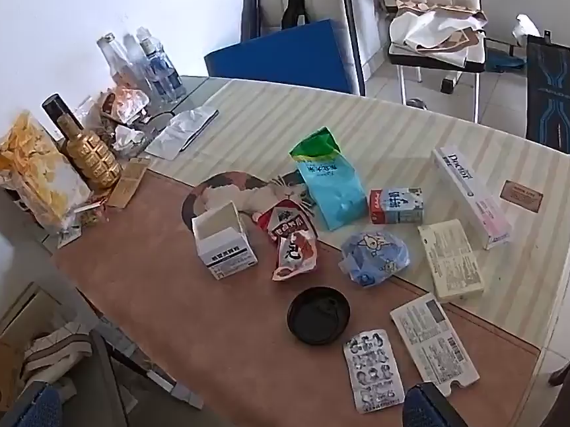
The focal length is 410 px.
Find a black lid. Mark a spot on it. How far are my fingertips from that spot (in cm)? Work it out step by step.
Where the fingertips would meet: pixel (234, 379), depth ≈ 12.9 cm
Black lid: pixel (318, 315), depth ≈ 57.3 cm
Ahead = object depth - fingertip depth = 57.3 - 12.9 = 44.4 cm
Right of the fingertips ≈ 12.3 cm
Down from the fingertips ≈ 3.4 cm
Distance = sqrt(ahead^2 + right^2 + down^2) = sqrt(44.4^2 + 12.3^2 + 3.4^2) = 46.2 cm
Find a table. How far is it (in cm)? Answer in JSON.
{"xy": [170, 309], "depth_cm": 68.2}
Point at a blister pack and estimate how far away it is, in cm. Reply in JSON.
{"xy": [374, 371], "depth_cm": 49.4}
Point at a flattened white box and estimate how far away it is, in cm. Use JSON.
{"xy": [434, 342], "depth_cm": 47.8}
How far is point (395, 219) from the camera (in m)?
0.609
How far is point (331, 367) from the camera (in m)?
0.526
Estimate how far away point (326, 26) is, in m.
1.125
